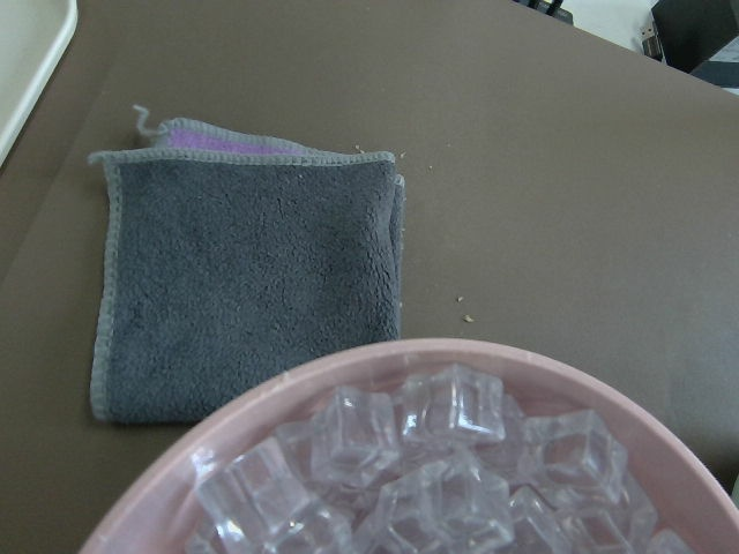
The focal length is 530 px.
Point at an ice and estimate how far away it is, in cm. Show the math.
Pixel: (573, 461)
Opposite edges: (519, 467), (626, 453)
Span in pixels = sqrt((626 - 519)^2 + (467 - 453)^2) = 108 px
True span ≈ 3.2 cm
Depth = focal length * true span / span in pixels = 530 * 3.2 / 108 = 15.7 cm
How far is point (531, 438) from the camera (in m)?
0.167
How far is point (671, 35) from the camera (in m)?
0.453
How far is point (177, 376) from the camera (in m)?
0.210
